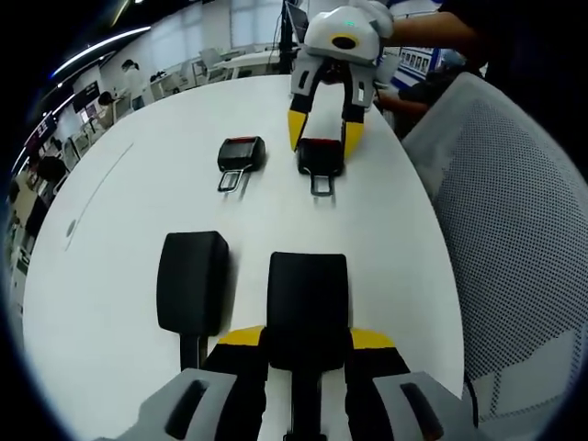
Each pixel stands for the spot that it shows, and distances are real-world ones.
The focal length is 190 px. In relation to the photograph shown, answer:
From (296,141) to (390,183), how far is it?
124 millimetres

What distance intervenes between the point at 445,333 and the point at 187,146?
0.406 metres

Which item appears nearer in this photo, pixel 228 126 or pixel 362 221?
pixel 362 221

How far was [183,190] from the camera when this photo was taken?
198 mm

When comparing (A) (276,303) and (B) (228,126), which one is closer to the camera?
(A) (276,303)

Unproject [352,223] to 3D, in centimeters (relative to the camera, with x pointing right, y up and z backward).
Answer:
(4.8, 1.0, -18.0)

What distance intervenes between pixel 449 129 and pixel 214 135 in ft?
1.185

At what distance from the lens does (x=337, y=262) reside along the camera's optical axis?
11.6 centimetres

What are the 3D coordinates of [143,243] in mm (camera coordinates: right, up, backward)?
(-169, -10, -159)

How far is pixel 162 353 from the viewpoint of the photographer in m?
0.108

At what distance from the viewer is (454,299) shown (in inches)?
5.54

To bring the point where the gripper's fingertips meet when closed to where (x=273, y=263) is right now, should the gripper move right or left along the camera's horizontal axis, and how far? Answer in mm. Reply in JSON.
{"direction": "left", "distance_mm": 21}

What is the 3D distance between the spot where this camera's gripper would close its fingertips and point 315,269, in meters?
0.038

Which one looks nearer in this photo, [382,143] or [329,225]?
[329,225]

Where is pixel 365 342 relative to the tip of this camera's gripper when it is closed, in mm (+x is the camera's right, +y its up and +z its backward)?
(28, 5, 32)

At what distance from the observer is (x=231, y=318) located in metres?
0.132

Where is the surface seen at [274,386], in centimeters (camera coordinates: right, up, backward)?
(-1.9, -10.8, -10.7)

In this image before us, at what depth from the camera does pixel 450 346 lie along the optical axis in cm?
11.7

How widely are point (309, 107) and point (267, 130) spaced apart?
0.099 m

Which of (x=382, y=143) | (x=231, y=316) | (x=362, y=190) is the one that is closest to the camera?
(x=231, y=316)

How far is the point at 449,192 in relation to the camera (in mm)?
195

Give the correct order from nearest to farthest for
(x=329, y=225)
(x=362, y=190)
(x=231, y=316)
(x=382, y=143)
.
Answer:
1. (x=231, y=316)
2. (x=329, y=225)
3. (x=362, y=190)
4. (x=382, y=143)

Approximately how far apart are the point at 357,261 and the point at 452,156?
0.205m

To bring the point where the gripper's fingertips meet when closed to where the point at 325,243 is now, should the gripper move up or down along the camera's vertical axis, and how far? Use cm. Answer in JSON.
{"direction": "up", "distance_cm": 5.1}

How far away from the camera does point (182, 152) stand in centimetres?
24.1

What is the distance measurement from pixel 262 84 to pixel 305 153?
42.0 centimetres

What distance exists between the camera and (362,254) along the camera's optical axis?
164mm
